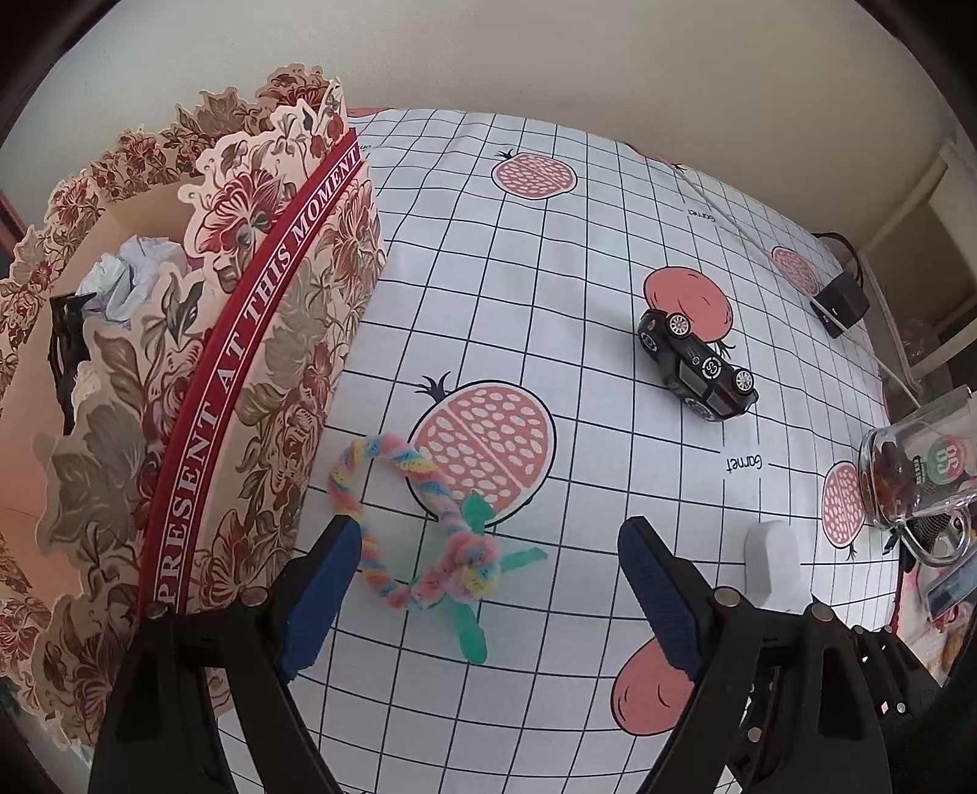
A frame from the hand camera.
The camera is 0.16 metres above the table.
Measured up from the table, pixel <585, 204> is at 0.00 metres.
